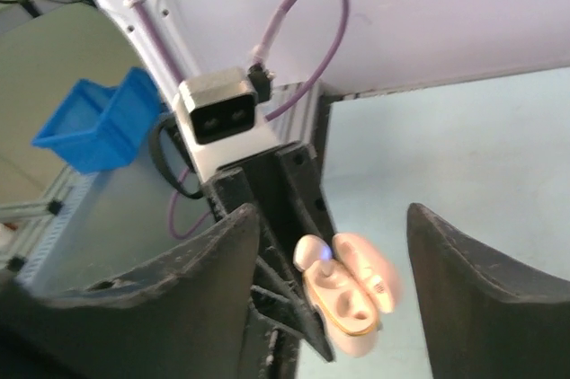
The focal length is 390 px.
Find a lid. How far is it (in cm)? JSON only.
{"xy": [373, 270], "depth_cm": 19.1}
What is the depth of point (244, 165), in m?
0.252
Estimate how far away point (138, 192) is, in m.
0.734
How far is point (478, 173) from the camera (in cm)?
55.9
